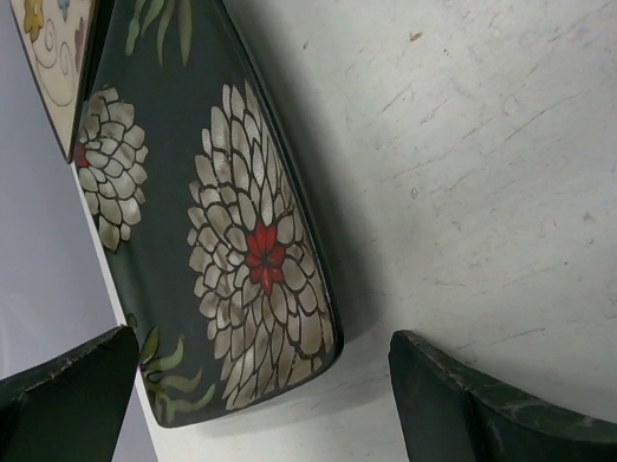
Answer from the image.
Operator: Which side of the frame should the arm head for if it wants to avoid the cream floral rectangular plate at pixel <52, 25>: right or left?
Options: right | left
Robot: right
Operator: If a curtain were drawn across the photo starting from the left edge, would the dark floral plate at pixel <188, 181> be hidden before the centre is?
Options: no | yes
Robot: yes
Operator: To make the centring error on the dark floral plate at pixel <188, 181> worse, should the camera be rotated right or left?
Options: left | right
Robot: right
